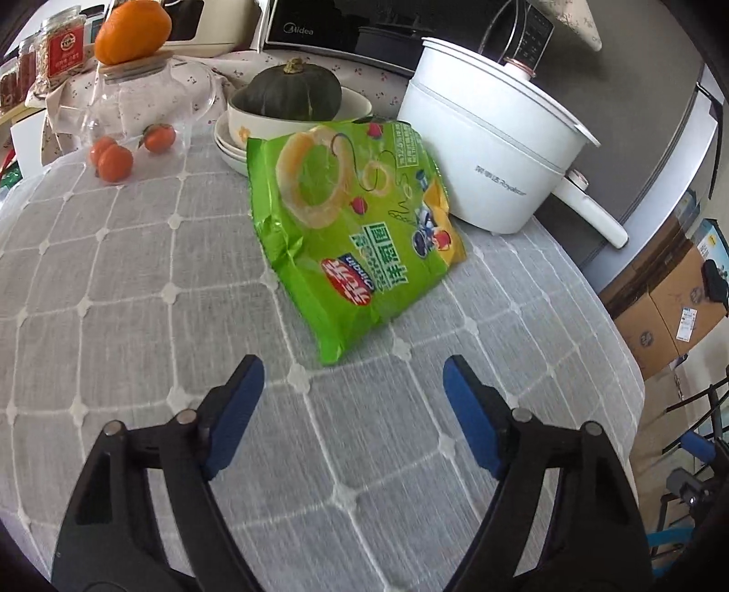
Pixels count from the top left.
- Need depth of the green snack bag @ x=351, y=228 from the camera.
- 6.9 in
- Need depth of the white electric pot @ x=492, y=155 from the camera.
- 8.6 in
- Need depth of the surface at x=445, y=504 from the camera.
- 4.7 in
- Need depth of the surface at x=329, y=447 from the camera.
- 5.1 in
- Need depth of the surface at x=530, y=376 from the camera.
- 7.7 in
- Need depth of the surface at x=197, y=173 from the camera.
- 9.2 in
